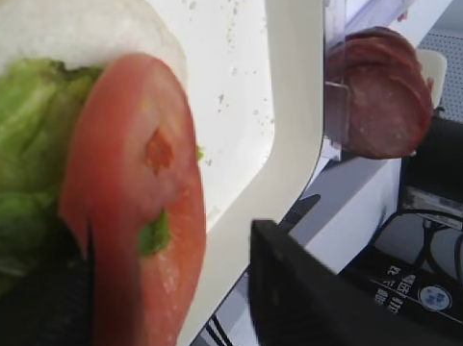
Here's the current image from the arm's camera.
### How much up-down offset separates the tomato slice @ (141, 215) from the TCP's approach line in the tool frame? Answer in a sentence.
Relative to where the jaws point in the wrist view, the tomato slice @ (141, 215) is 1.6 cm up.

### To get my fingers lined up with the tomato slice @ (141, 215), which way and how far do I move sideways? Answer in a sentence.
The lateral shift required before the jaws line up with the tomato slice @ (141, 215) is 0.9 cm to the left.

